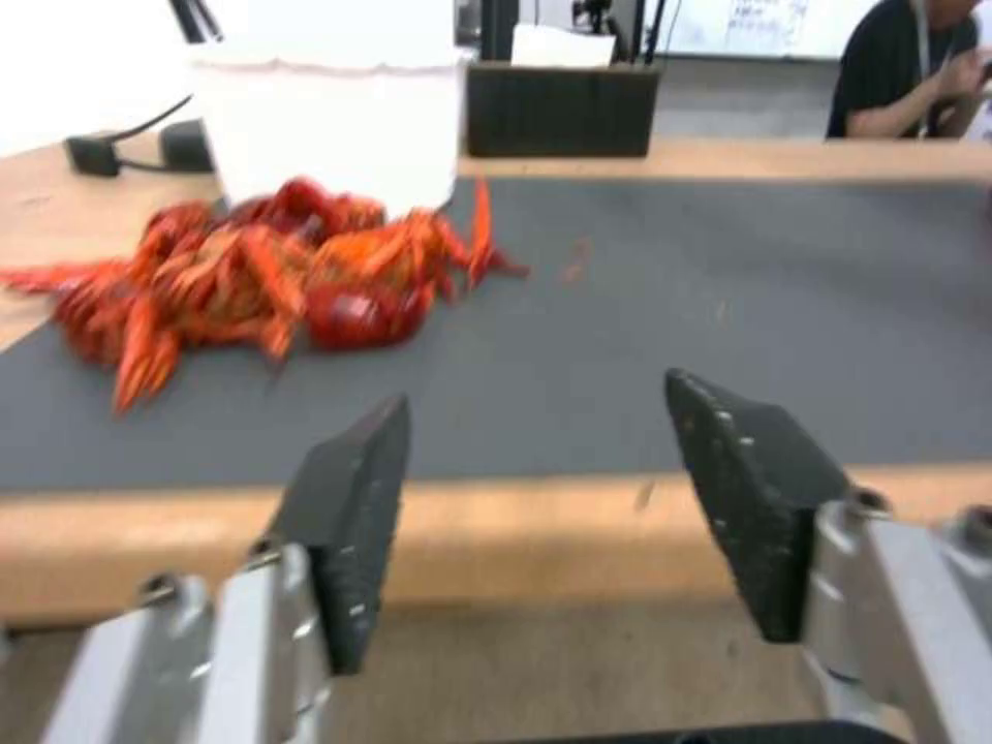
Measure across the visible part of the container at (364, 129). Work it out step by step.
Actual size ≈ 18.3 cm
Edge pixels: (205, 127), (459, 131)
Size in pixels = √((459 - 205)² + (131 - 127)²) = 254 px
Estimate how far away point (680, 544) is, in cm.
16.2
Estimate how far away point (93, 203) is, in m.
0.423
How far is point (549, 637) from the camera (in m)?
1.051
